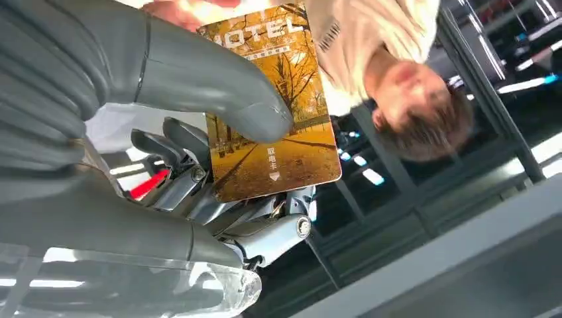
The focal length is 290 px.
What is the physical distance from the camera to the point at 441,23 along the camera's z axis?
2.892m

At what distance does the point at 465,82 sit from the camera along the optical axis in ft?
9.609

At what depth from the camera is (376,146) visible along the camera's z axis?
126.79 inches
